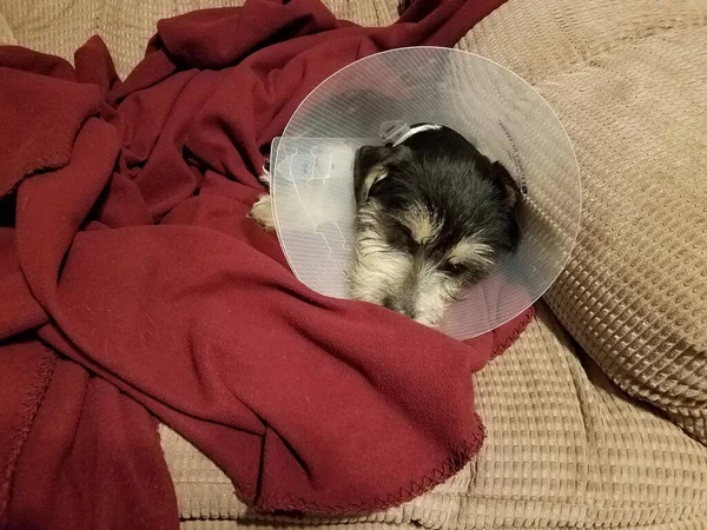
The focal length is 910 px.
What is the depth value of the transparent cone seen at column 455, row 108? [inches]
From where the picture was taken, the transparent cone seen at column 455, row 108 is about 36.4 inches away.

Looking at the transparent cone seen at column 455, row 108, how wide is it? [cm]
The real-world width of the transparent cone seen at column 455, row 108 is close to 30.0 centimetres.

